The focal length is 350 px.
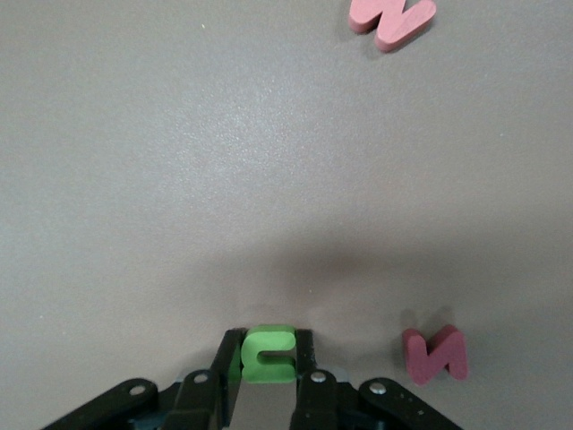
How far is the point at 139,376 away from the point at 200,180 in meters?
0.10

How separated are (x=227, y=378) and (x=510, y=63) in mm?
171

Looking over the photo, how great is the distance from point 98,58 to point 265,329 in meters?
0.14

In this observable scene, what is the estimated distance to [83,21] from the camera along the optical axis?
0.508 feet

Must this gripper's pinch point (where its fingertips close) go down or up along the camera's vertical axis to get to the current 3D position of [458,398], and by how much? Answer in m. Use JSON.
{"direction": "down", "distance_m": 0.018}

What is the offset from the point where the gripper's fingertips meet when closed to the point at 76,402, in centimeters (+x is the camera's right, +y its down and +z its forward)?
(-9.2, 2.6, 0.1)

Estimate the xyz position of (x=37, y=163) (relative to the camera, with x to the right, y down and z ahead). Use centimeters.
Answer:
(-11.7, -2.6, 16.0)

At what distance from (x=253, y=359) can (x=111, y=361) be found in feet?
0.23

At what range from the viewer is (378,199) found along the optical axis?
0.497 feet

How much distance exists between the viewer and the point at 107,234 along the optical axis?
160 millimetres

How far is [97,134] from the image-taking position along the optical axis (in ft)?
0.52

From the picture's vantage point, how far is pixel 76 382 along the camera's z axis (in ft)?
0.54

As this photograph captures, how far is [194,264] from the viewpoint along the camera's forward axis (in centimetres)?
15.8

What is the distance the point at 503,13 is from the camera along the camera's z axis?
0.14 m

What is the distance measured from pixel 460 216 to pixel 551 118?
0.06 m

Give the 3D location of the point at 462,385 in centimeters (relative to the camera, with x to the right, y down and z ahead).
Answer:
(7.8, 7.5, 15.4)

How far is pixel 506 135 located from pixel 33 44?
214 mm

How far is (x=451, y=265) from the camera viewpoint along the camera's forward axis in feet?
0.50

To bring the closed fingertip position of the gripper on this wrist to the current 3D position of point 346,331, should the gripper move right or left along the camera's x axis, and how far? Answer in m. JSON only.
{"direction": "right", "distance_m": 0.036}

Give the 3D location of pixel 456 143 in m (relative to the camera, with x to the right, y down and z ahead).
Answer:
(0.072, -0.032, 0.148)

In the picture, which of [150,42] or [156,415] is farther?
[150,42]

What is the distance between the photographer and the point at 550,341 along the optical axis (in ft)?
0.49

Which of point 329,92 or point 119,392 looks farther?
point 329,92

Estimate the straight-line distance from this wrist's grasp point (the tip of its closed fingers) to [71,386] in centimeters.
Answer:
9.6

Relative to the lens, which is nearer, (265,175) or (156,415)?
(156,415)
